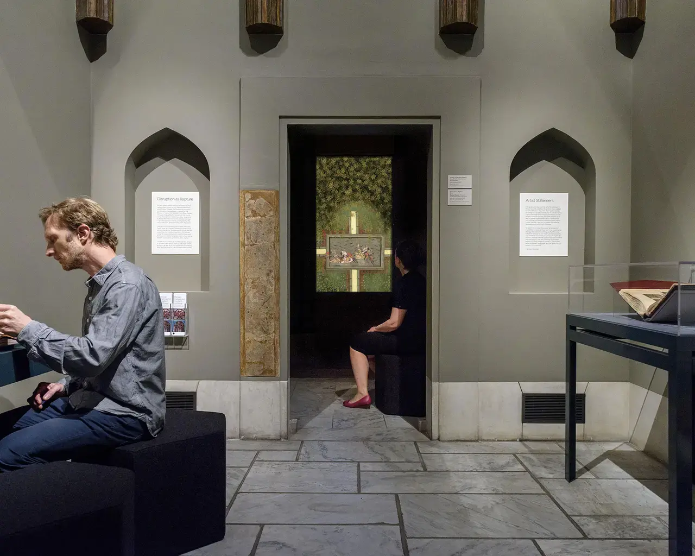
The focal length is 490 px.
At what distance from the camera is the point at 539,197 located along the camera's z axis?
4484 mm

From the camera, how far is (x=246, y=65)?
426 cm

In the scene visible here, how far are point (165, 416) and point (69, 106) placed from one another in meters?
2.82

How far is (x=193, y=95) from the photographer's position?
4285 mm

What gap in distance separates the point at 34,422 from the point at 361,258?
5.63 metres

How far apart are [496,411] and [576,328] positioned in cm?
127

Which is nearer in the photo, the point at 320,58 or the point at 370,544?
the point at 370,544

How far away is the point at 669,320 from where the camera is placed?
8.20ft

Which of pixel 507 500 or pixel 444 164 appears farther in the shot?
pixel 444 164

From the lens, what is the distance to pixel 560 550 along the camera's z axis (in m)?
2.48

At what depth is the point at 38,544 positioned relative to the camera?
157 centimetres

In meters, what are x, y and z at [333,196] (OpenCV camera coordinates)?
(-0.21, -1.26, 7.63)

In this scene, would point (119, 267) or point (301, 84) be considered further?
point (301, 84)

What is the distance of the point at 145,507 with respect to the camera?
219 centimetres

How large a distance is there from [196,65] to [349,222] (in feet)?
12.2

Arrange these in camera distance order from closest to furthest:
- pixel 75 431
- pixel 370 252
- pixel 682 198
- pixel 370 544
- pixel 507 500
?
1. pixel 75 431
2. pixel 370 544
3. pixel 507 500
4. pixel 682 198
5. pixel 370 252

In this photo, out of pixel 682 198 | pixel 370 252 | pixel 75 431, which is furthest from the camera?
pixel 370 252

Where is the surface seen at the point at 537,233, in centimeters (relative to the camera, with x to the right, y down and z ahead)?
(173, -41, 449)

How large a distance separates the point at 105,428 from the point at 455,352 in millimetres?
2903

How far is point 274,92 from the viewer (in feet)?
13.8

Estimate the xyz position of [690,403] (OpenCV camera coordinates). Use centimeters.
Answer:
(152, 55, 218)

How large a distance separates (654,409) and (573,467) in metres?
1.06

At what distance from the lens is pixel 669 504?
2.21m
